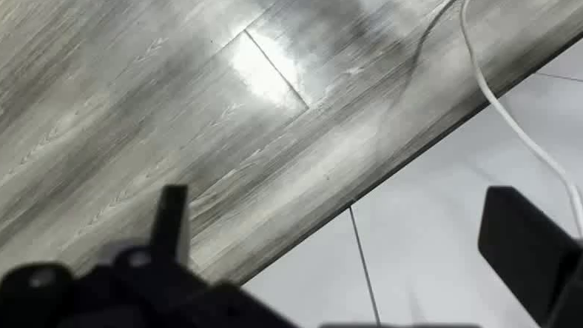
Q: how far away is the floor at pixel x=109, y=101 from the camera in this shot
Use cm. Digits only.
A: 115.2
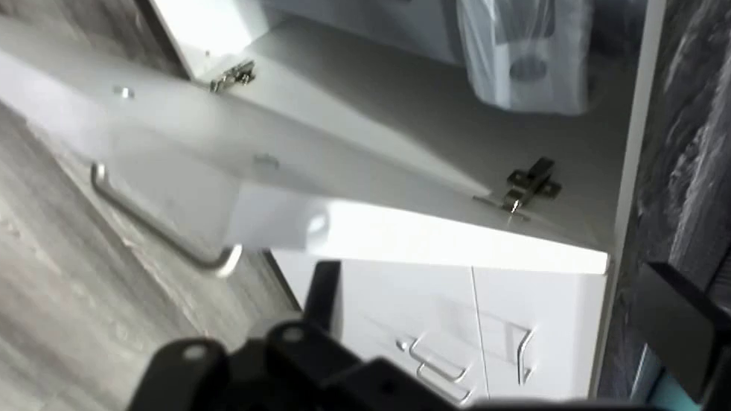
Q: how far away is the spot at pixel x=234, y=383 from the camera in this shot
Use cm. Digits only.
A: 11.0
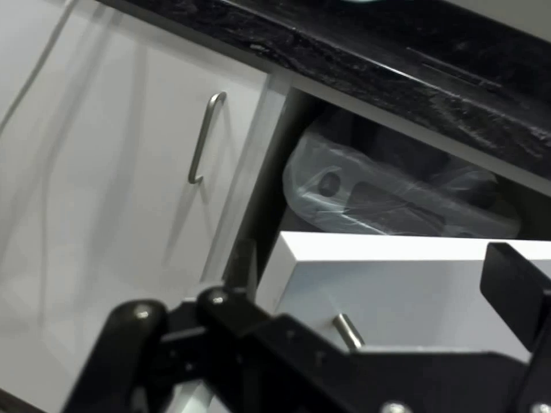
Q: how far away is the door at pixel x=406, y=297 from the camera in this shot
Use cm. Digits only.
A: 20.0
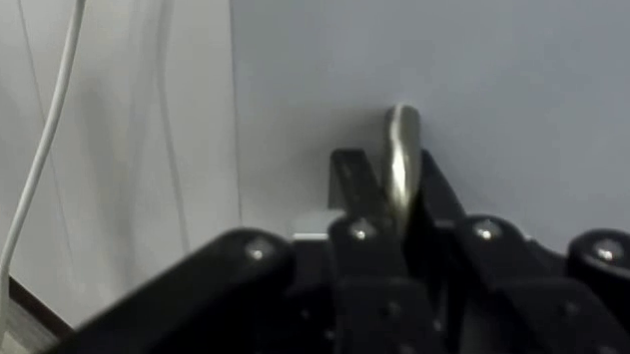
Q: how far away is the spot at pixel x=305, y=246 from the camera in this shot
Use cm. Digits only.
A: 13.3
